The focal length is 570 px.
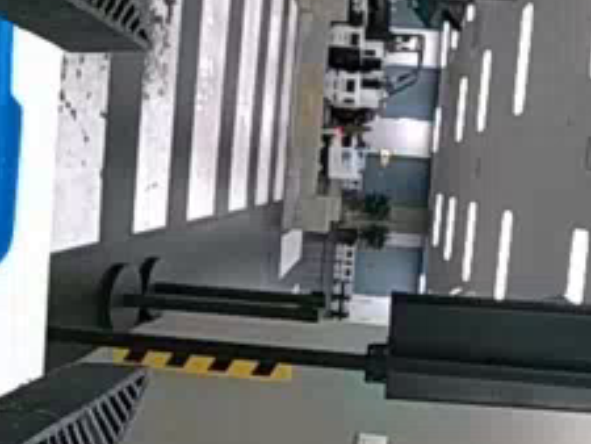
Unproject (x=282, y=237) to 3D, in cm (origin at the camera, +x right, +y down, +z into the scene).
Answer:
(-14.0, 18.6, 690.6)

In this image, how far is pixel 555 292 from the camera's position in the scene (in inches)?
180.68

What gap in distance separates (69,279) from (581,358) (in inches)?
69.91

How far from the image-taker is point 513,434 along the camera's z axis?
7.718 ft

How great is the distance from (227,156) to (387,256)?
9191mm

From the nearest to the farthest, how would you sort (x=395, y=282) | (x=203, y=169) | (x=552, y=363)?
(x=552, y=363) → (x=203, y=169) → (x=395, y=282)

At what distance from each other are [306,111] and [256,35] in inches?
104.40

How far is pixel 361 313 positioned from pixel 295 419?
34.959 ft

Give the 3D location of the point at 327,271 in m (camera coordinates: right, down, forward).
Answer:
(0.646, 0.982, 11.277)

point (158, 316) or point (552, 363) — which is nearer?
point (552, 363)

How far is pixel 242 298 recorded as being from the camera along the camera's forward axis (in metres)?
2.79

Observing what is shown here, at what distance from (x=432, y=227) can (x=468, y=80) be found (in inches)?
133.06

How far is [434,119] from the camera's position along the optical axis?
12.28 meters

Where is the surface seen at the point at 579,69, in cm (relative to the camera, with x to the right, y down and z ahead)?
(240.4, -129.6, 455.9)

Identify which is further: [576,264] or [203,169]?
[576,264]

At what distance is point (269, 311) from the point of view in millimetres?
2502

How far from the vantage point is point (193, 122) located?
3.30 m

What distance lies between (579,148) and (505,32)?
349.0 cm

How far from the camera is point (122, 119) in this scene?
245.4cm

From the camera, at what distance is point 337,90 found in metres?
9.26

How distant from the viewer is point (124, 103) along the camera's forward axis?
2454 millimetres

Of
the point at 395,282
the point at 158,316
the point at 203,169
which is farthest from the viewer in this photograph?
the point at 395,282

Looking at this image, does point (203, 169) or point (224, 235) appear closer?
point (203, 169)
